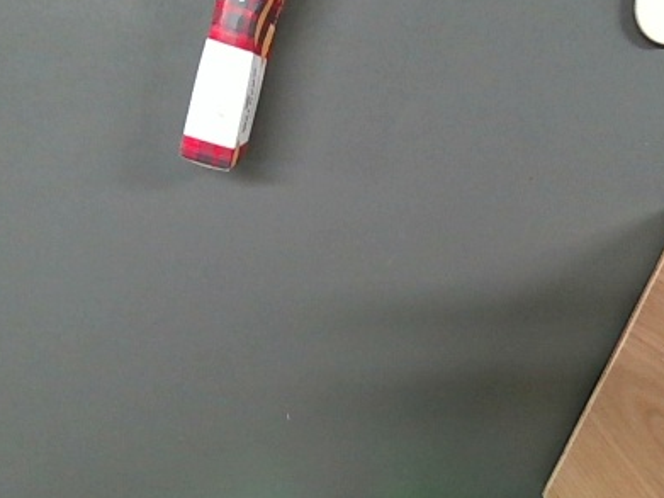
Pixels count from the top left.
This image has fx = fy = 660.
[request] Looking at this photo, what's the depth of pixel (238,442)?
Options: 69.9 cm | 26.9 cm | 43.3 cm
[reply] 69.9 cm
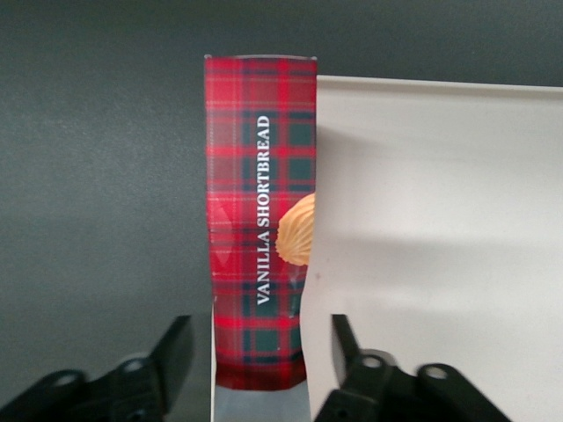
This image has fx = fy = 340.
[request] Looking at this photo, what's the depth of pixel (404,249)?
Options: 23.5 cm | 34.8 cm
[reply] 23.5 cm
